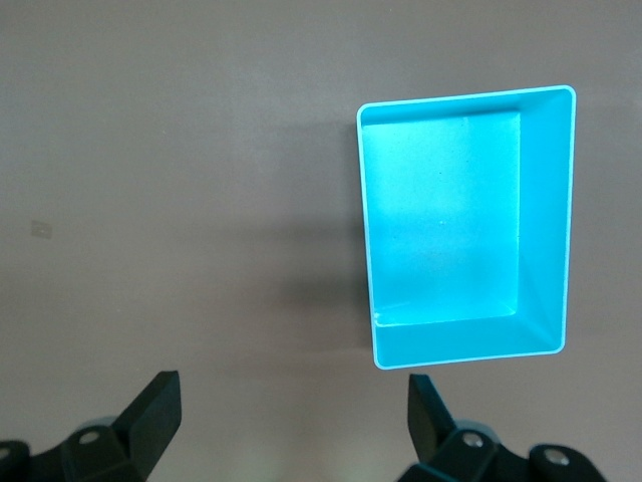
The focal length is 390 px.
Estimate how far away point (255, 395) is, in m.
0.606
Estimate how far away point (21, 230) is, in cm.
54.8
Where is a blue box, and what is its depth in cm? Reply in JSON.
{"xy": [466, 175], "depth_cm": 53.5}
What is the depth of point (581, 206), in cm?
54.6
